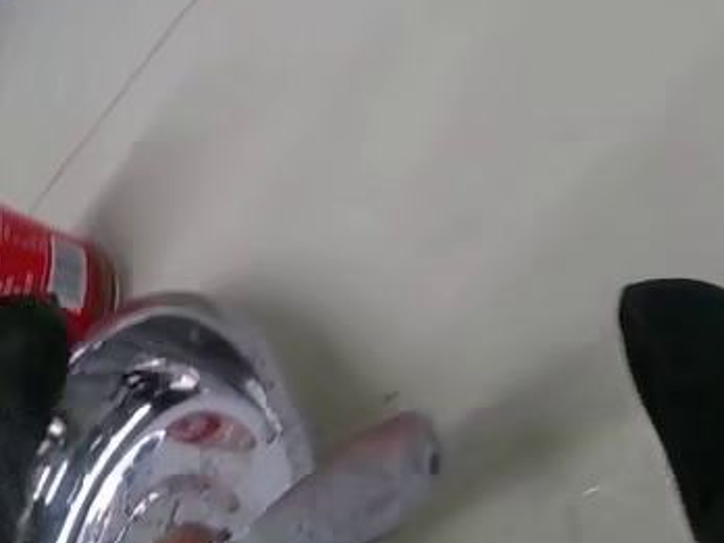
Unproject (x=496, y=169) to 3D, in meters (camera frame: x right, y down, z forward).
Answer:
(0.029, -0.022, 0.182)

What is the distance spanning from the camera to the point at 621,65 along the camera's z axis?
173 mm

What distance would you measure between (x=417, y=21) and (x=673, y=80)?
0.08 m

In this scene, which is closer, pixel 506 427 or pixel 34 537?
pixel 506 427

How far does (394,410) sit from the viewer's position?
17.6 centimetres

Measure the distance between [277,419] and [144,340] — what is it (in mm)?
63

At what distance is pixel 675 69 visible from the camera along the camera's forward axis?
0.17 m

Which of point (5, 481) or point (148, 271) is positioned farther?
point (148, 271)

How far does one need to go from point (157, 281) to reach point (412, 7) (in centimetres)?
11.4

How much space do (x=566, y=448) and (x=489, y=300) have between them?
3.4cm

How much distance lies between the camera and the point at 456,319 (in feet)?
0.57

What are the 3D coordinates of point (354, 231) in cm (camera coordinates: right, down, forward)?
(-0.2, -1.0, 20.4)

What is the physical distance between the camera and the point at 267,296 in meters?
0.22

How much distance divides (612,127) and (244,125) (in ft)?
0.41

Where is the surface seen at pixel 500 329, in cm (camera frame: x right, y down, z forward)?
(2.7, 1.1, 16.6)

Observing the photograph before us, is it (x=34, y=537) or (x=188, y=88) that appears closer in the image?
(x=34, y=537)

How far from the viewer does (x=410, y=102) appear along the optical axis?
0.21m

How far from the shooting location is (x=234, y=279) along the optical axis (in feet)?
0.76

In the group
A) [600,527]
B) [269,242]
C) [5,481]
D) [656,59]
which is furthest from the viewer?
[269,242]

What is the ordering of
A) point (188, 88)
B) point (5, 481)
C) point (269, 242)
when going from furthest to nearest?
point (188, 88), point (269, 242), point (5, 481)

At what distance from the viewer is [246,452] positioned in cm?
18.1

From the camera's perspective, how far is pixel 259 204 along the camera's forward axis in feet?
0.78
